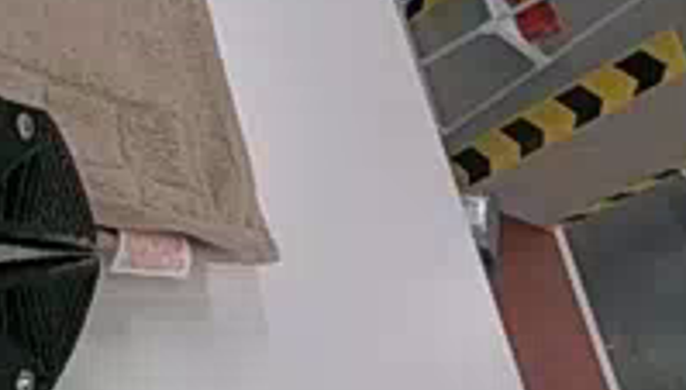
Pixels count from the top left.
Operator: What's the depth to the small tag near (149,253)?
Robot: 23.7 centimeters, roughly.
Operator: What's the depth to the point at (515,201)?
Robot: 263.2 centimeters, roughly.
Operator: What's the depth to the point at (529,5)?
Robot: 191.0 centimeters, roughly.
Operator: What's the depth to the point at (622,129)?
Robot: 232.2 centimeters, roughly.
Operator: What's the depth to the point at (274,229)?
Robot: 33.2 centimeters, roughly.
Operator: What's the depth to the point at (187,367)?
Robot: 26.0 centimeters, roughly.
